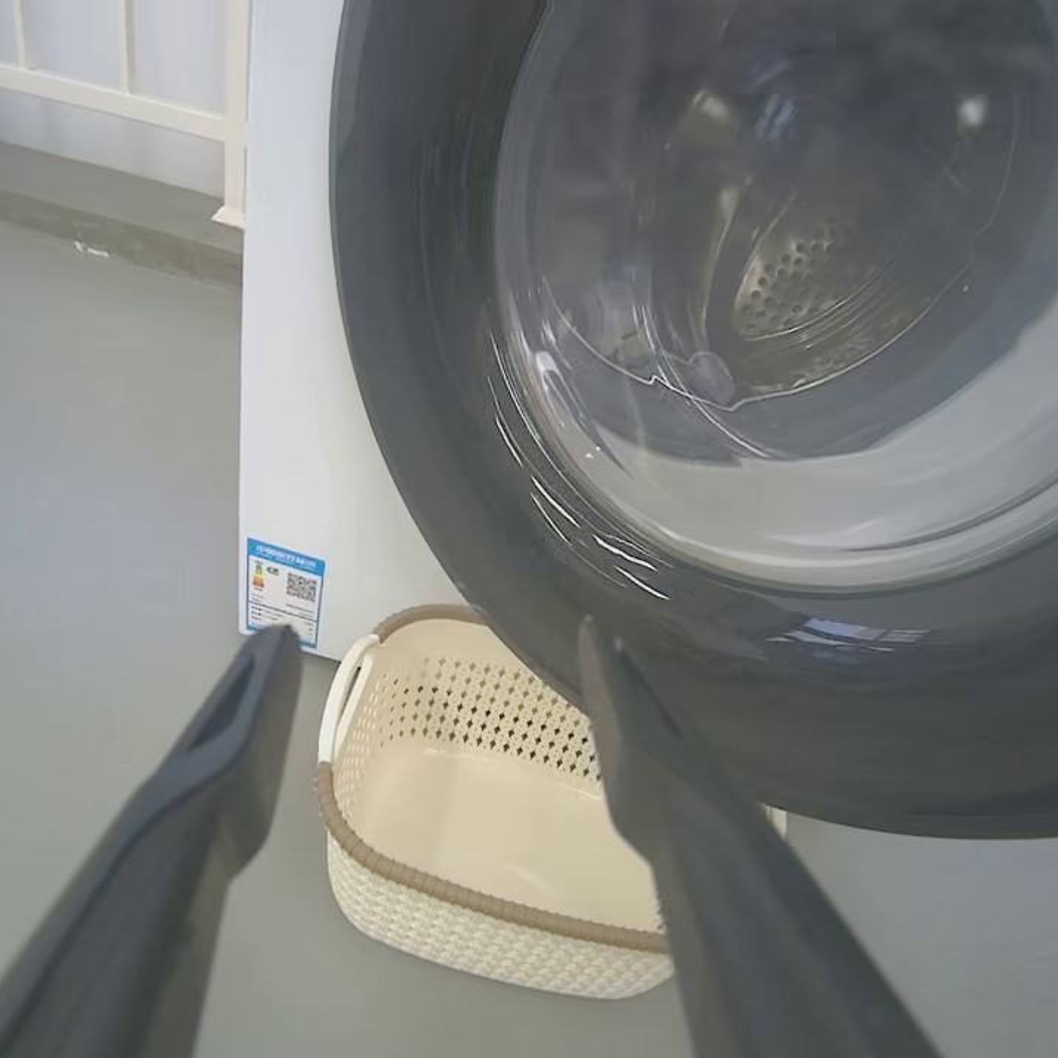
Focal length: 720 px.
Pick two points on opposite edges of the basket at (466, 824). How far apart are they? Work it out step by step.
Actual size ≈ 23.8 cm
Edge pixels: (383, 622), (534, 989)
Size in the image = √((534 - 383)² + (989 - 622)²) = 397 px
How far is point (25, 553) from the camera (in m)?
0.647
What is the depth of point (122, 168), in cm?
117.7
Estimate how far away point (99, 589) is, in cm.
63.2
